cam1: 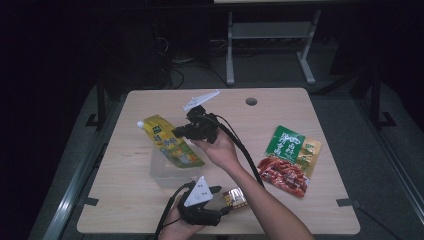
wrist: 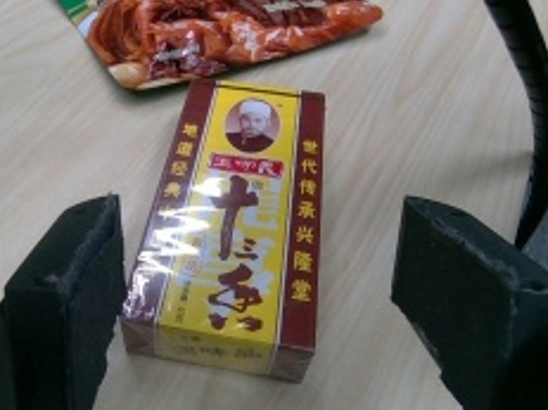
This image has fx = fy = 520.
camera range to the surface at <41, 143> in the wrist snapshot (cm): 21.9
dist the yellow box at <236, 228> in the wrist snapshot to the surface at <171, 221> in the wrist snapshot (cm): 2.2
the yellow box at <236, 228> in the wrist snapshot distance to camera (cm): 17.3
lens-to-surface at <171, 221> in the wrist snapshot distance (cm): 17.1
